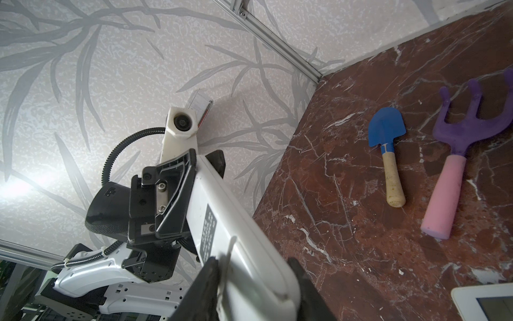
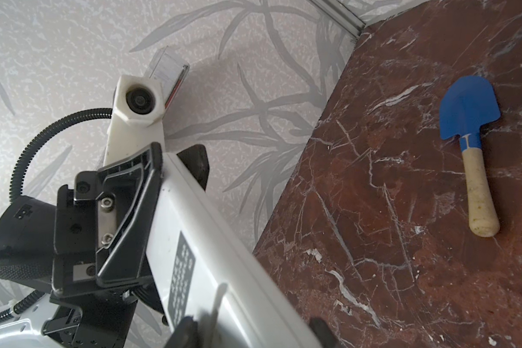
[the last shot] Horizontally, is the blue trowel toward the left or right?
Right.
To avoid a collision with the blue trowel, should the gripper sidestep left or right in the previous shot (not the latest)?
Left.
